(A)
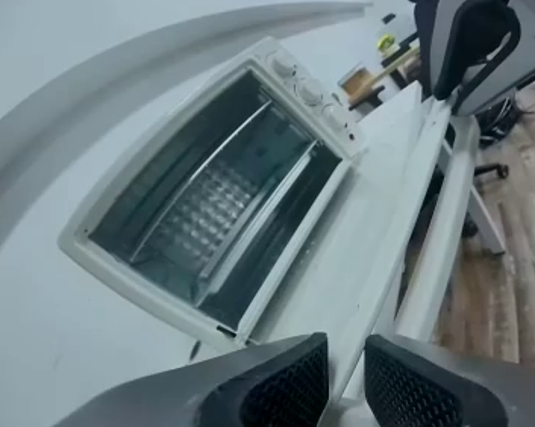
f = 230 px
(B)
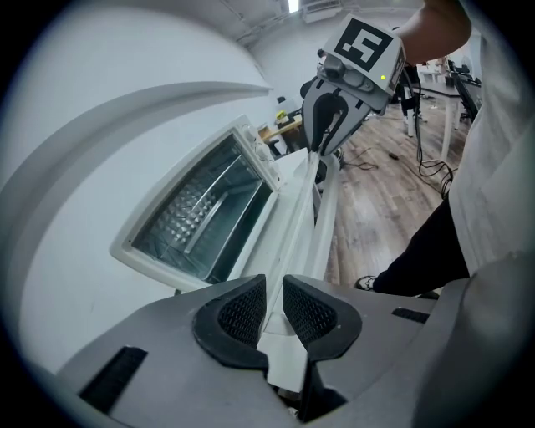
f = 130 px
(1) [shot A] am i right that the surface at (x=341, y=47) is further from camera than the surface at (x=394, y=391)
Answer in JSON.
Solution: {"estimate": true}
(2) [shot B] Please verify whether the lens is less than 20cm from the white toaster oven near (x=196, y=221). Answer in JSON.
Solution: {"estimate": false}
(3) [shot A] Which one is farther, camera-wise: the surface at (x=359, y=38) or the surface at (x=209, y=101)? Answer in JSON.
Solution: {"estimate": "surface at (x=359, y=38)"}
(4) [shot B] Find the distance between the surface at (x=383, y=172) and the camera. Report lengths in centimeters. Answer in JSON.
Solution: {"estimate_cm": 114.7}
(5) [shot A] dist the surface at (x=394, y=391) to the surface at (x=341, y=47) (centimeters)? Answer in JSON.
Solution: {"estimate_cm": 237.0}
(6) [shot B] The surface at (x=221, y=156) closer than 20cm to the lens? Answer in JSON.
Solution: {"estimate": false}
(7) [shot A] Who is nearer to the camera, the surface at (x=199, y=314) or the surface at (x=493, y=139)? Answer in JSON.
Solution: {"estimate": "surface at (x=199, y=314)"}
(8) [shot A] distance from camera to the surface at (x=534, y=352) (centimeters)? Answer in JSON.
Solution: {"estimate_cm": 31.7}
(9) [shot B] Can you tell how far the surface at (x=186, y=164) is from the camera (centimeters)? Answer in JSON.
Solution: {"estimate_cm": 19.5}
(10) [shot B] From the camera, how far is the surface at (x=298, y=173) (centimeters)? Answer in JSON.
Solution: {"estimate_cm": 48.4}
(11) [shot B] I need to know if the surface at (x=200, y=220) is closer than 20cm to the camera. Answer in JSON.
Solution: {"estimate": false}
